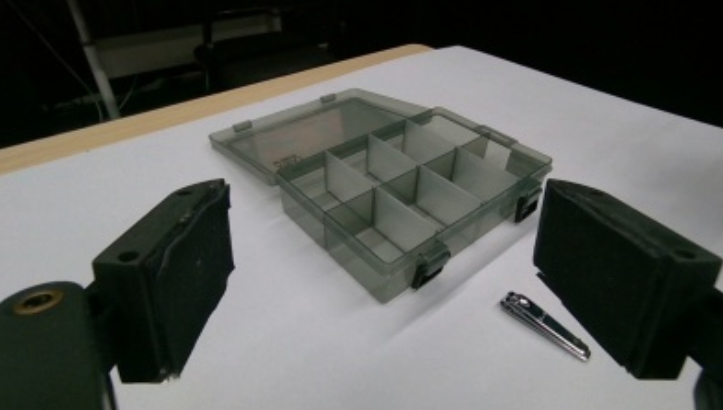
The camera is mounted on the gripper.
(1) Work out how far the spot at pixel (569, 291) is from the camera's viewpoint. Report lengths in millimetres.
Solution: 92 mm
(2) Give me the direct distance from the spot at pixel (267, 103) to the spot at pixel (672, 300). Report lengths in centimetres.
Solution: 47.6 cm
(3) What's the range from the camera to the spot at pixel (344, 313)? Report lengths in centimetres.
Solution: 25.9 cm
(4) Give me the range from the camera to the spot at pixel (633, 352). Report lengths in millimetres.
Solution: 76 mm
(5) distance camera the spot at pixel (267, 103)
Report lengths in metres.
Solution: 0.491 m
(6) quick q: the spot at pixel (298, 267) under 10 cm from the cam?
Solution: no
